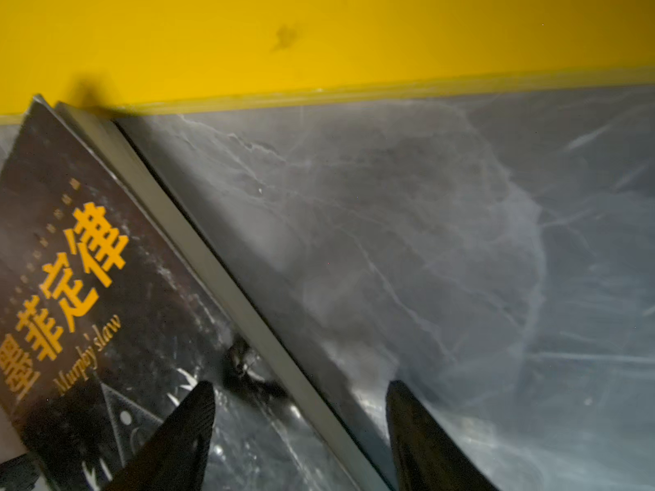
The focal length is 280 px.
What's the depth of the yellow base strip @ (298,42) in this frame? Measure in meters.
0.088 m
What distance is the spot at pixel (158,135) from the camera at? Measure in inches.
4.4 in
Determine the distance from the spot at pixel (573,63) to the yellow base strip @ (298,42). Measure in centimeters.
7.7 cm
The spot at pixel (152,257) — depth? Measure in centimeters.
9.8 cm
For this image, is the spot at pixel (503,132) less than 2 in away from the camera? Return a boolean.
False
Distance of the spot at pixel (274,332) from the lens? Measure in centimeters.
11.5 cm
